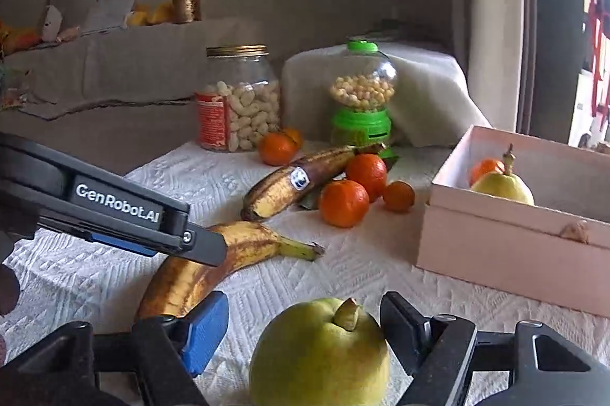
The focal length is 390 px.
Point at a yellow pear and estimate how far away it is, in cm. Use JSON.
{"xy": [322, 353], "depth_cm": 10.2}
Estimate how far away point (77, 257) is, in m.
0.28
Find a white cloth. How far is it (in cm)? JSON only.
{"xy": [71, 278], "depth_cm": 25.3}
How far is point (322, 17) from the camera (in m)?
1.05
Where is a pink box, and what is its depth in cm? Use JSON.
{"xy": [476, 237], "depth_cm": 24.1}
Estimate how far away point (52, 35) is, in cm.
142.3
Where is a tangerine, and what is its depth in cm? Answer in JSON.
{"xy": [345, 202], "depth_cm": 31.5}
